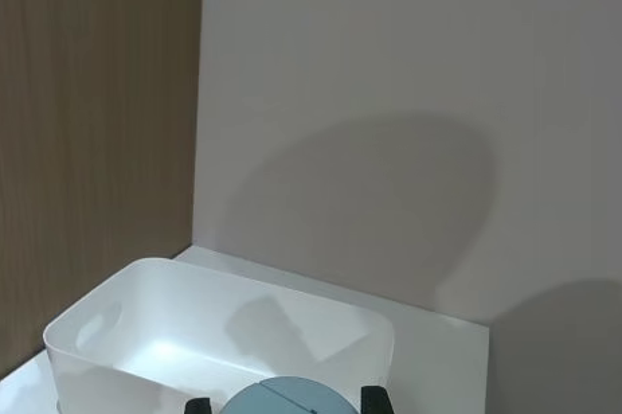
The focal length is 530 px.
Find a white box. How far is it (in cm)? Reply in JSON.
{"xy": [169, 334], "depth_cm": 64.2}
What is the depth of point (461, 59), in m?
0.647
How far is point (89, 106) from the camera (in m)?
0.597
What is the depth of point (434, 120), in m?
0.685
